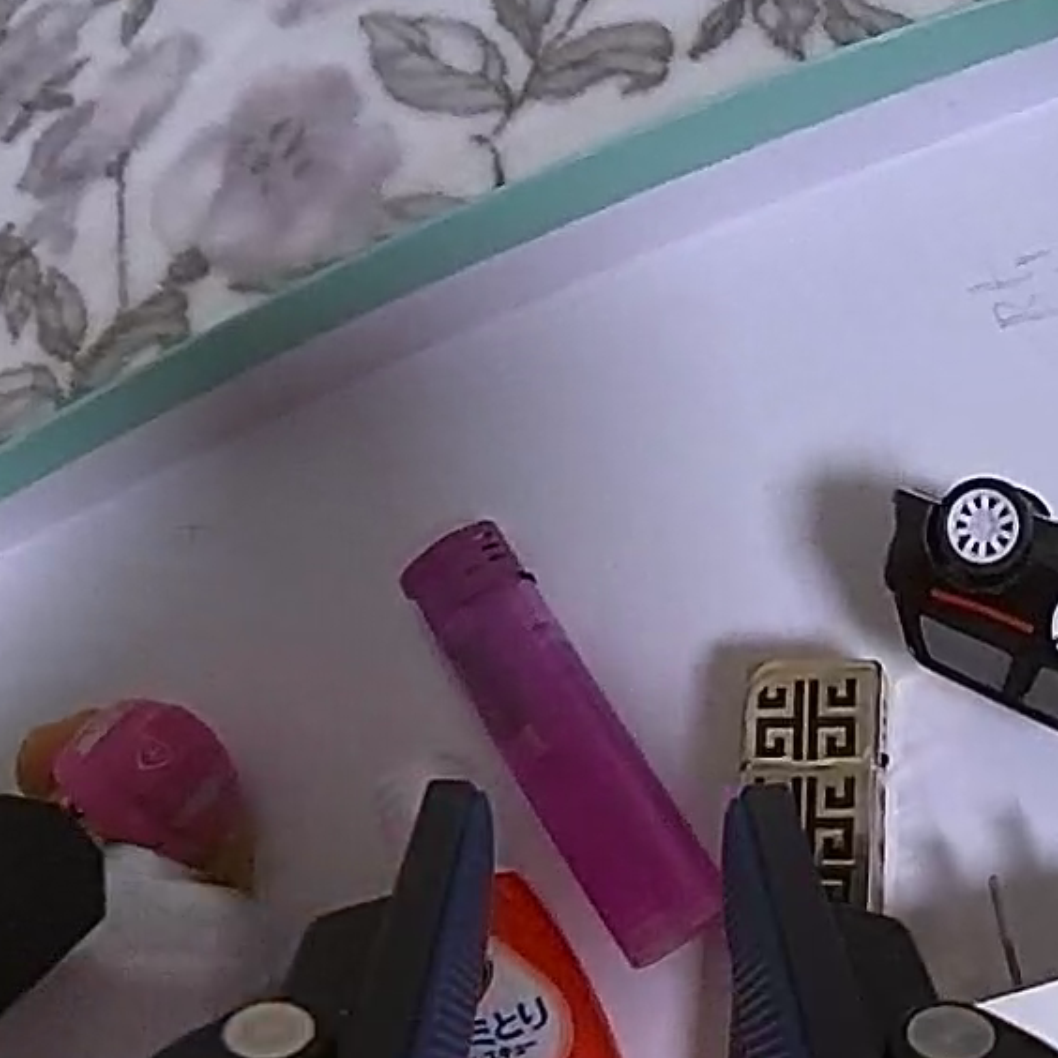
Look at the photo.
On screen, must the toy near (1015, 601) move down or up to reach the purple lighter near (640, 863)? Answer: down
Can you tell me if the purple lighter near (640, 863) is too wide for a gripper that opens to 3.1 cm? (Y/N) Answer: N
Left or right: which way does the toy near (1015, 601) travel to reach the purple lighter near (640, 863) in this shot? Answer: left
